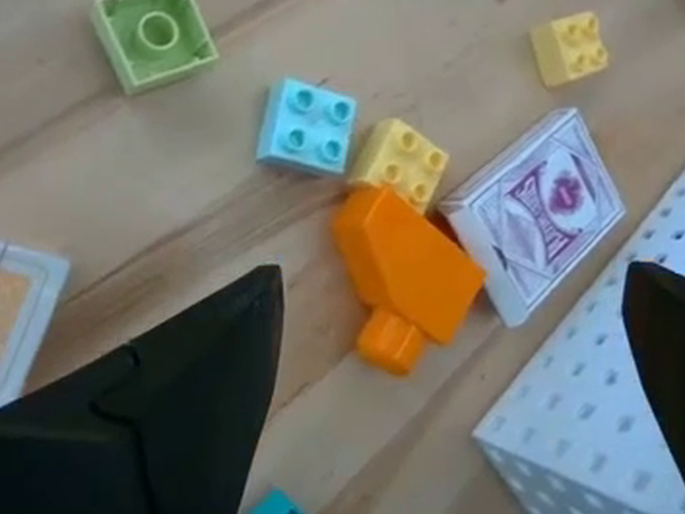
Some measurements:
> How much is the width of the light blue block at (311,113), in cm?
Roughly 3 centimetres.
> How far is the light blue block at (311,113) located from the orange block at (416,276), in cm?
They're about 8 centimetres apart.
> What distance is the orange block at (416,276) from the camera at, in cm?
Depth: 25 centimetres.
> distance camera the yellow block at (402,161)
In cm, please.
It's roughly 27 centimetres from the lens.
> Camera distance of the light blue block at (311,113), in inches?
About 10 inches.
